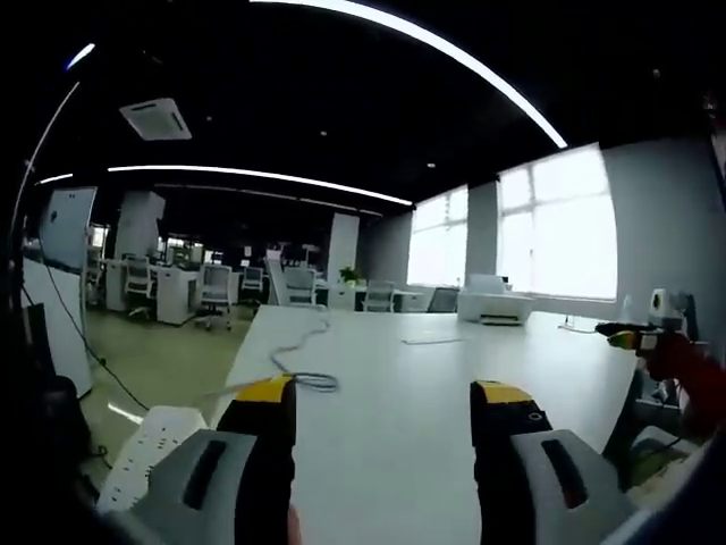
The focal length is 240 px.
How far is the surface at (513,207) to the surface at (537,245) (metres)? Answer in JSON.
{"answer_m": 0.7}
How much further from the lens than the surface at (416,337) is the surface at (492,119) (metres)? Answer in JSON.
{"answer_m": 1.3}
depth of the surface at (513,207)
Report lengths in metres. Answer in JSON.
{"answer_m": 2.8}
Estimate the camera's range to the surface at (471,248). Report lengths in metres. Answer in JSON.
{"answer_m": 3.4}
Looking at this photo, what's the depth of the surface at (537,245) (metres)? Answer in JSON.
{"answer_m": 2.4}
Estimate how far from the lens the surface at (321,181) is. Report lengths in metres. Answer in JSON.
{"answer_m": 4.0}
